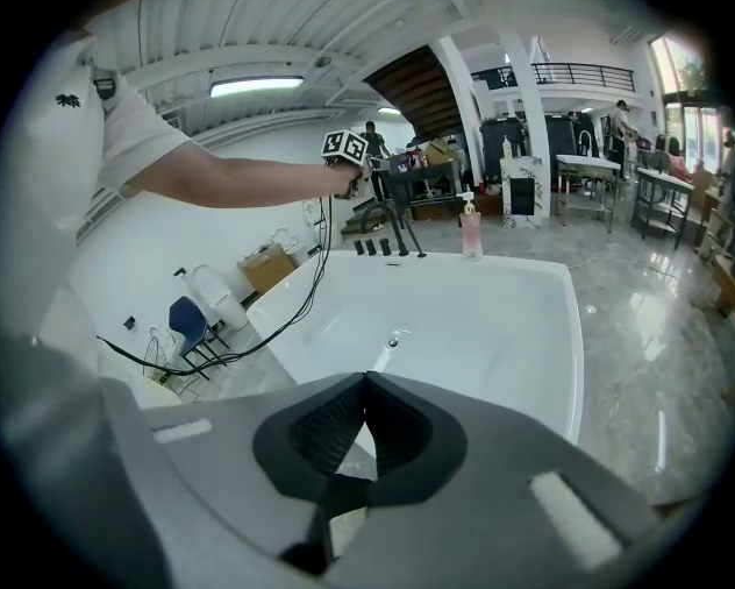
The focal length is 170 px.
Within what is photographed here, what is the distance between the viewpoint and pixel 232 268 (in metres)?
2.428

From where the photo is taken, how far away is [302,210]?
3093mm

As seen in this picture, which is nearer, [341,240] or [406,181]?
[406,181]

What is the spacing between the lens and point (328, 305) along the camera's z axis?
1368mm

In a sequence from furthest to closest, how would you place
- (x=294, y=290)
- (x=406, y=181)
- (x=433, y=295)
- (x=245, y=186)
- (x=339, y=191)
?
(x=406, y=181) > (x=294, y=290) > (x=433, y=295) > (x=339, y=191) > (x=245, y=186)

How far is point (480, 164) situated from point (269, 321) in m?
3.255

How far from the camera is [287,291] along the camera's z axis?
1156mm

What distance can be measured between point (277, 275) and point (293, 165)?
2262 mm

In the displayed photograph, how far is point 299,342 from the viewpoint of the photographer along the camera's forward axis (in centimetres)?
120.1

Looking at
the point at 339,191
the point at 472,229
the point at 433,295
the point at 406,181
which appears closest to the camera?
the point at 339,191

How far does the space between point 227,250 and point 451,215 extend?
3627mm

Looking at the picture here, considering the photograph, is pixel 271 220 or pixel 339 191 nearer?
pixel 339 191

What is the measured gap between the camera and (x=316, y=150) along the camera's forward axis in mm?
2946

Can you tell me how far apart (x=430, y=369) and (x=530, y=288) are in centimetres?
59.1

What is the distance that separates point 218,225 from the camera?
2.134 metres

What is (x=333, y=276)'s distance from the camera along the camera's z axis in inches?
50.27

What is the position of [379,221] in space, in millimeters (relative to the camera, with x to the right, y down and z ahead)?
(233, -1381, 3179)

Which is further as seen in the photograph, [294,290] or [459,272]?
[294,290]

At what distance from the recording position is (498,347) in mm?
679

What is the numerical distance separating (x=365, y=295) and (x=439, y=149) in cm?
240.6

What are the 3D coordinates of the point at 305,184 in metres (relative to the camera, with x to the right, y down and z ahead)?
(-0.127, -0.223, 0.311)

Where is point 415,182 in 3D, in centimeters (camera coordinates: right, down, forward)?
(83.1, -192.1, 264.3)

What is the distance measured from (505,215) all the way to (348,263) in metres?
1.989
